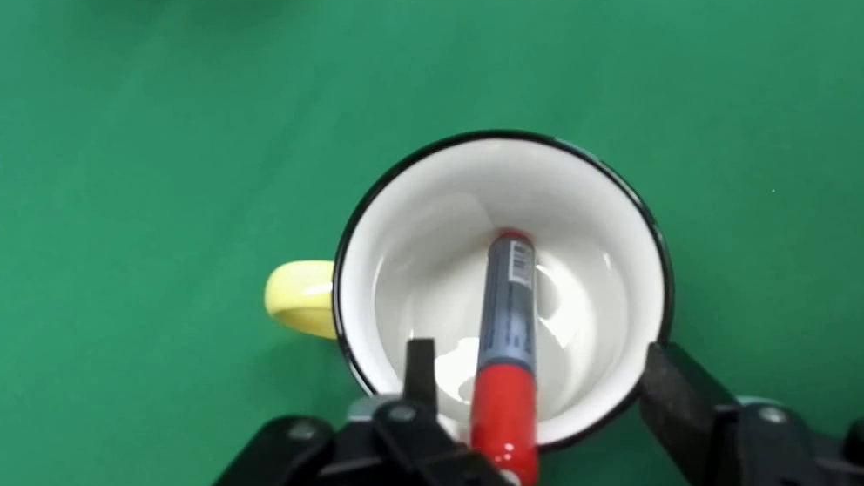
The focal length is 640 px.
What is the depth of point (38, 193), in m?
0.301
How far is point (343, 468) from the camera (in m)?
0.115
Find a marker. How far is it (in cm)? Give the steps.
Pixel: (507, 327)
Edges: (477, 364), (534, 363)
Size in pixels = √((534 - 477)² + (364 - 363)²) = 57 px
True size ≈ 1.6 cm
Distance = focal length × true size / size in pixels = 640 × 1.6 / 57 = 18.0 cm
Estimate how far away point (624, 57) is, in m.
0.284
